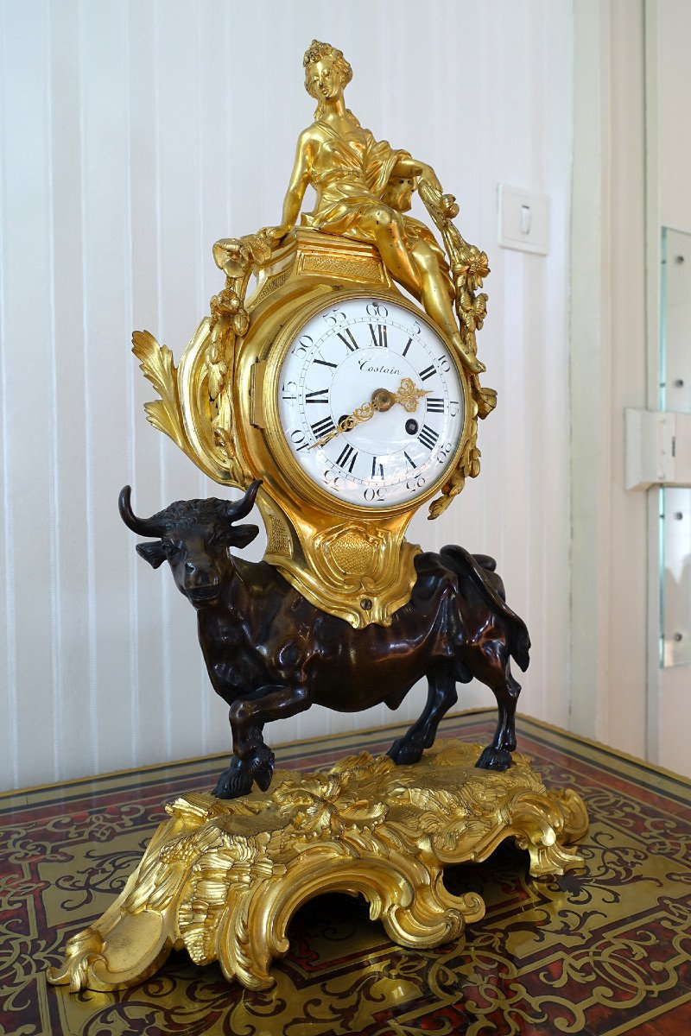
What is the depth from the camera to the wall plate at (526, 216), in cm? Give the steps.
Edges: (523, 189), (523, 253)
True size across the line of sight ≈ 12.2 cm
Size in pixels = 253 − 189 = 64 px
Focal length ≈ 770 px
Depth = focal length × true size ÷ size in pixels = 770 × 12.2 ÷ 64 = 146.8 cm
